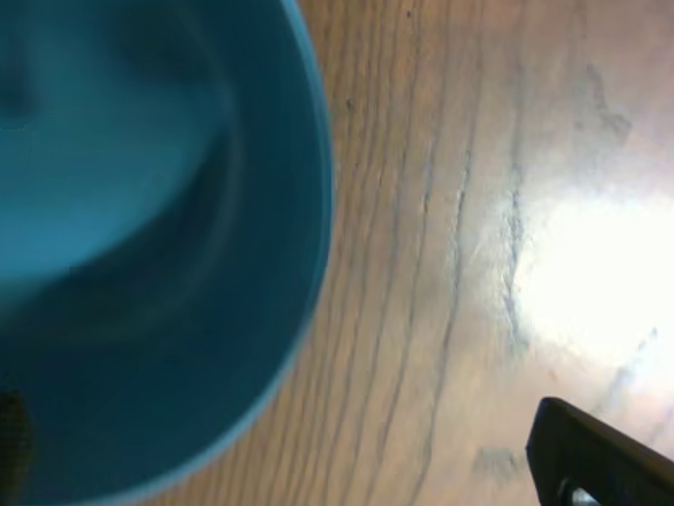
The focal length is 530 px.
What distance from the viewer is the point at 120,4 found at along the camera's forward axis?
140mm

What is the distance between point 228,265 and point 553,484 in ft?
0.343

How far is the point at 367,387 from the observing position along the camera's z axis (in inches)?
7.46

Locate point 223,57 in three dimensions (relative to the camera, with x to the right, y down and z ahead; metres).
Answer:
(-0.032, -0.056, 0.146)

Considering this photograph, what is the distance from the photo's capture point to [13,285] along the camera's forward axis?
165 millimetres

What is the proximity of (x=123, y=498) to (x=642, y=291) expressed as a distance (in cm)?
16.7

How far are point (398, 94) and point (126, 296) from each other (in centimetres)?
10.8

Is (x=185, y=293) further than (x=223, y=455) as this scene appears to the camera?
No

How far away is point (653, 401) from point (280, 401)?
0.427 feet

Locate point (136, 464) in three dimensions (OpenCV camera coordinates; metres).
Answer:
(-0.052, 0.055, 0.131)

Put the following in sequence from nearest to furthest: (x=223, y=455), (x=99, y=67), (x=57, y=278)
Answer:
(x=99, y=67) < (x=57, y=278) < (x=223, y=455)

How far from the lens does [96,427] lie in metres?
0.142

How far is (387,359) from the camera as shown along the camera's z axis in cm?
18.6

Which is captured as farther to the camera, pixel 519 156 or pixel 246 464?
pixel 246 464

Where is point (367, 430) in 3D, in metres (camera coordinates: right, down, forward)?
(0.011, 0.065, 0.196)

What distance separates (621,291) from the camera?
18.0 cm

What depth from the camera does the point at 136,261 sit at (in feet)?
0.547

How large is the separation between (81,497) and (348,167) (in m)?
0.115

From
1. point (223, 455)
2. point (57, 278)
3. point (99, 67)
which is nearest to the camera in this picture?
point (99, 67)

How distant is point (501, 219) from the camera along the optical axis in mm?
169

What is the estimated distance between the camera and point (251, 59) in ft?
0.479

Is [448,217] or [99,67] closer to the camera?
[99,67]

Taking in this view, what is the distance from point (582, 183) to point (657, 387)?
81mm
